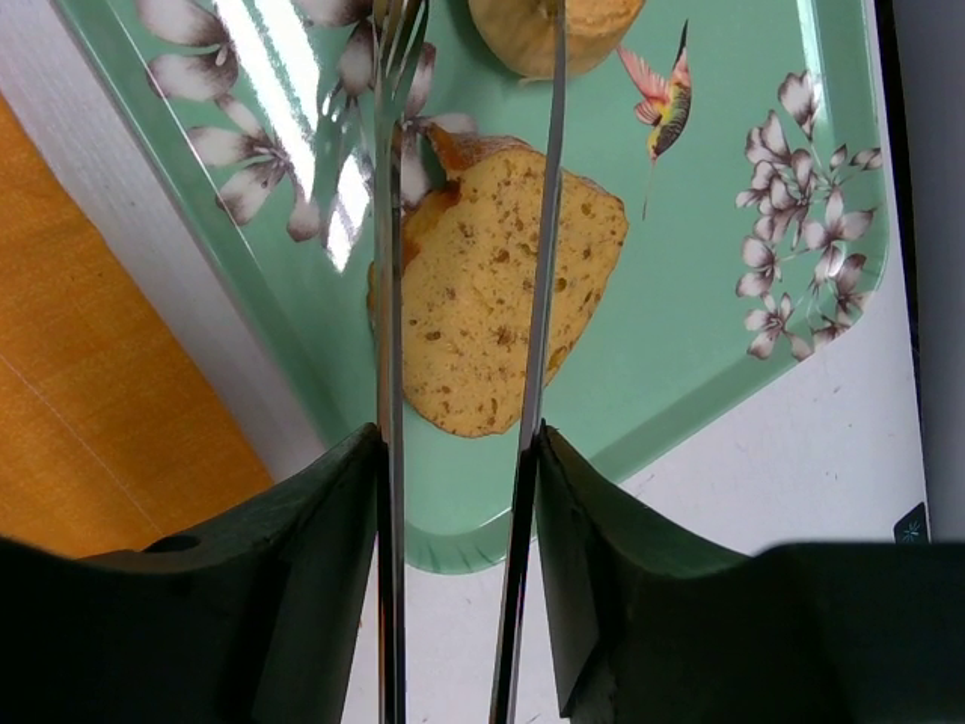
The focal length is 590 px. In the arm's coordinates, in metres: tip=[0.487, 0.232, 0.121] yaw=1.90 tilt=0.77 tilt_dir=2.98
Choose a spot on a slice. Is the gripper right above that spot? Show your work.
Slice: at (498, 287)
Where the gripper would land: (366, 360)
Offset right in the picture ≈ 0.045 m
Offset up in the picture ≈ 0.031 m
Picture right, in the arm's axes = (cos(yaw), sin(yaw)) = (cos(1.90), sin(1.90)) = (-0.323, 0.946)
Picture up, in the arm's axes = (-sin(yaw), cos(yaw)) = (-0.946, -0.323)
Move = offset right * picture right + offset up * picture up = 0.045 * (-0.323, 0.946) + 0.031 * (-0.946, -0.323) = (-0.044, 0.033) m
New position = tip + move = (0.487, 0.232) + (-0.044, 0.033) = (0.443, 0.265) m
Length of the move = sqrt((-0.044)^2 + 0.033^2) = 0.055 m
Lined up (within 0.02 m)? 0.055 >= 0.02, so no
